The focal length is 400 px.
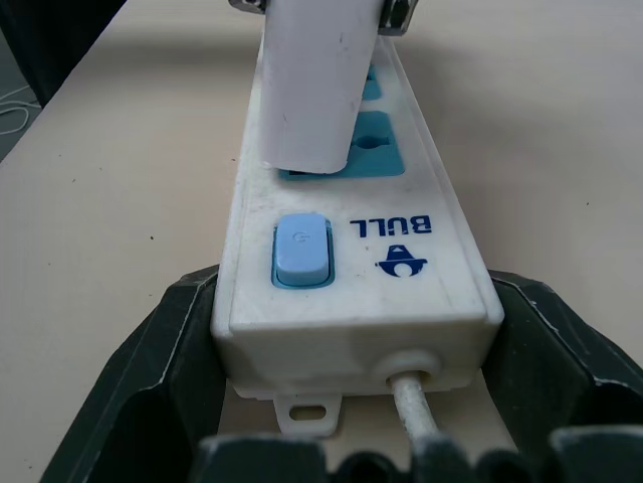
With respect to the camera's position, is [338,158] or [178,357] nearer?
[178,357]

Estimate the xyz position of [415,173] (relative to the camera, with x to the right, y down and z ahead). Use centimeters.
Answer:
(2.5, -1.7, 10.0)

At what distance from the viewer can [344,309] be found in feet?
0.239

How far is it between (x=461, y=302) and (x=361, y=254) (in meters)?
0.022

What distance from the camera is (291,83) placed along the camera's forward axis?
8.5 cm

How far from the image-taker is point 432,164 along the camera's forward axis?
0.103 m

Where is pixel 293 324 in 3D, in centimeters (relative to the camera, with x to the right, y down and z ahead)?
(-0.4, 1.5, 7.1)

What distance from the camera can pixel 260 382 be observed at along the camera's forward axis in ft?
0.272

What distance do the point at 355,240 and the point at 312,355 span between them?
2.5 centimetres

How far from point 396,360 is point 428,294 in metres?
0.015

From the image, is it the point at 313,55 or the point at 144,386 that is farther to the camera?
the point at 313,55

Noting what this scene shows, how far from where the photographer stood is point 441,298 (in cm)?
7.4

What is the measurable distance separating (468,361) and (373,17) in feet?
0.242

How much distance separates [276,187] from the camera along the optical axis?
99mm

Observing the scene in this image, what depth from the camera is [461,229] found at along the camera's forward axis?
3.40 inches

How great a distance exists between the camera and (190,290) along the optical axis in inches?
3.02
